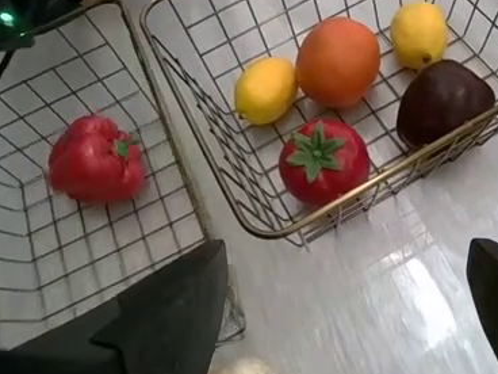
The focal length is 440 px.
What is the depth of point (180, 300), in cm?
7.6
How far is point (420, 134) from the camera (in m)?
0.341
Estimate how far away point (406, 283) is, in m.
0.343
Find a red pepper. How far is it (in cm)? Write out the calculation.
Pixel: (95, 156)
Edges: (97, 115), (97, 202)
Size in pixels = 202 - 115 = 87 px
Actual size: about 7.4 cm
Depth = focal length * actual size / size in pixels = 440 * 7.4 / 87 = 37.4 cm
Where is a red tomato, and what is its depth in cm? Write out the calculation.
Pixel: (324, 164)
Edges: (285, 181), (360, 138)
Size in pixels = sqrt((360 - 285)^2 + (181 - 138)^2) = 86 px
Actual size: about 6.6 cm
Depth = focal length * actual size / size in pixels = 440 * 6.6 / 86 = 33.8 cm
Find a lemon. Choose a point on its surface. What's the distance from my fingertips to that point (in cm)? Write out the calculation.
Where the fingertips would meet: at (352, 262), depth: about 10.9 cm
Lemon: at (420, 31), depth: about 38.7 cm
Forward = object depth - fingertip depth = 38.7 - 10.9 = 27.8 cm
Right of the fingertips: about 8.7 cm
Down from the fingertips: about -15.6 cm
Distance = sqrt(forward^2 + right^2 + down^2) = sqrt(27.8^2 + 8.7^2 + (-15.6)^2) = 33.0 cm
